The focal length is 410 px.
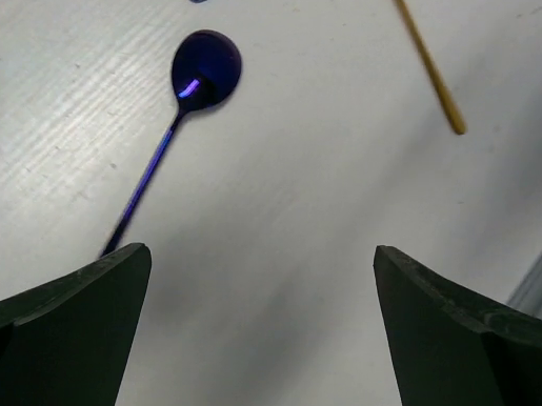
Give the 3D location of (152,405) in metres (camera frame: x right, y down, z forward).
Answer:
(-0.074, 0.125, 0.253)

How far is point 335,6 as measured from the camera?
27.4cm

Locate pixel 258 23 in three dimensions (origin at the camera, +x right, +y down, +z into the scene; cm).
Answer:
(-0.8, -11.3, 26.0)

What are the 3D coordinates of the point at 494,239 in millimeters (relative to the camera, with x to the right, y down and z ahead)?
(176, 29, 323)

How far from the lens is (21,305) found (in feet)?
0.29

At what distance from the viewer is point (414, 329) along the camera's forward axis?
0.11m

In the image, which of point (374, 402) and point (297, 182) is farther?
point (374, 402)

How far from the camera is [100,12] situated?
23.4cm

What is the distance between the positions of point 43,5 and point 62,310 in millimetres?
203

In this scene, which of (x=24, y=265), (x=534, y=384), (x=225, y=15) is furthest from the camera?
(x=225, y=15)

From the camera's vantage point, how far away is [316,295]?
0.921 feet

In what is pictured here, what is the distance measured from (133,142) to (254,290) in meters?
0.12

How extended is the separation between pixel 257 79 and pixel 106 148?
10.1 cm

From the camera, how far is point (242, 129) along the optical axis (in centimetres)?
26.1

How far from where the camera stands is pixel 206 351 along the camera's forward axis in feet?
0.86

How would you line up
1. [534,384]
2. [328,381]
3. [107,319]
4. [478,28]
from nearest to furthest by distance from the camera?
1. [534,384]
2. [107,319]
3. [328,381]
4. [478,28]

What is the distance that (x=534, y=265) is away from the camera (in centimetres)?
33.6

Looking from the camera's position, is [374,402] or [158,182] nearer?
[158,182]

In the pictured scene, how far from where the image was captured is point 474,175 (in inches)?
12.34

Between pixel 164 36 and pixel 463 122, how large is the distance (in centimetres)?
22.0

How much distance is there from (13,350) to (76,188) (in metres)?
0.17

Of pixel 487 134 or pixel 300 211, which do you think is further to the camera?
pixel 487 134

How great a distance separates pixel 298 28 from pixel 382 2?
0.07 meters
